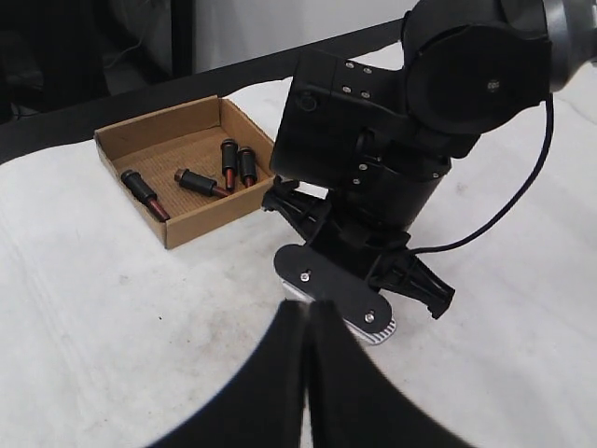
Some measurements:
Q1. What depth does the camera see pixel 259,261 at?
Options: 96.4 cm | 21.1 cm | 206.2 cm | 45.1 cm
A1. 45.1 cm

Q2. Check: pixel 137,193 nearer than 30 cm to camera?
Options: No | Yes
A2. No

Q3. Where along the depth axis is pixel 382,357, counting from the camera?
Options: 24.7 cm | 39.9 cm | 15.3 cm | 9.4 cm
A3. 39.9 cm

